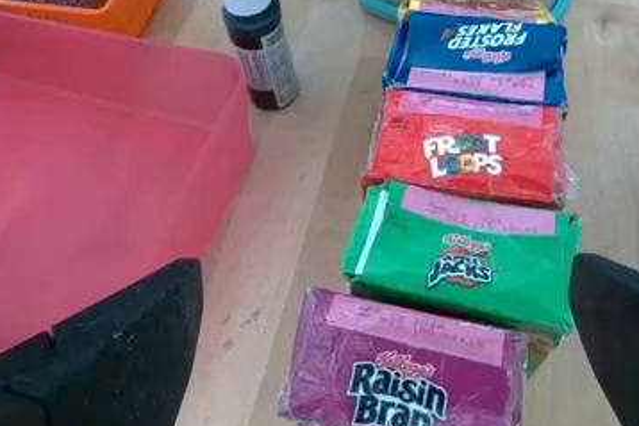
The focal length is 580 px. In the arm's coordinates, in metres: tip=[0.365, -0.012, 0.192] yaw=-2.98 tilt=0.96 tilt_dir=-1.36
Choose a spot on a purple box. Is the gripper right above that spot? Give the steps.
Purple box: pixel (402, 393)
Spot straight below the gripper: (381, 383)
Gap right in the image ≈ 0.007 m
Gap up in the image ≈ -0.003 m
Image right, in the arm's axes = (cos(yaw), sin(yaw)) = (cos(-2.98), sin(-2.98)) = (-0.987, -0.161)
Image up, in the arm's axes = (-sin(yaw), cos(yaw)) = (0.161, -0.987)
Move = gap right × image right + gap up × image up = 0.007 × (-0.987, -0.161) + (-0.003) × (0.161, -0.987) = (-0.007, 0.002) m
Goal = tip + move = (0.365, -0.012) + (-0.007, 0.002) = (0.358, -0.010) m
Distance to move = √((-0.007)² + 0.002²) = 0.007 m
Lined up (within 0.02 m)? 0.007 < 0.02, so yes
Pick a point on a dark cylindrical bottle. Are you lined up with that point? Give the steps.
Dark cylindrical bottle: pixel (250, 6)
Spot straight below the gripper: (381, 383)
Gap right in the image ≈ -0.060 m
Gap up in the image ≈ 0.209 m
Image right, in the arm's axes = (cos(yaw), sin(yaw)) = (cos(-2.98), sin(-2.98)) = (-0.987, -0.161)
Image up, in the arm's axes = (-sin(yaw), cos(yaw)) = (0.161, -0.987)
Move = gap right × image right + gap up × image up = -0.060 × (-0.987, -0.161) + 0.209 × (0.161, -0.987) = (0.093, -0.197) m
Goal = tip + move = (0.365, -0.012) + (0.093, -0.197) = (0.458, -0.209) m
Distance to move = √(0.093² + (-0.197)²) = 0.218 m
Lined up (within 0.02 m)? 0.218 ≥ 0.02, so no
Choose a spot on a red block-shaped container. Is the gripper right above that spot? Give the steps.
Red block-shaped container: pixel (9, 166)
Spot straight below the gripper: (381, 383)
Gap right in the image ≈ -0.237 m
Gap up in the image ≈ 0.175 m
Image right, in the arm's axes = (cos(yaw), sin(yaw)) = (cos(-2.98), sin(-2.98)) = (-0.987, -0.161)
Image up, in the arm's axes = (-sin(yaw), cos(yaw)) = (0.161, -0.987)
Move = gap right × image right + gap up × image up = -0.237 × (-0.987, -0.161) + 0.175 × (0.161, -0.987) = (0.262, -0.135) m
Goal = tip + move = (0.365, -0.012) + (0.262, -0.135) = (0.627, -0.147) m
Distance to move = √(0.262² + (-0.135)²) = 0.295 m
Lined up (within 0.02 m)? 0.295 ≥ 0.02, so no
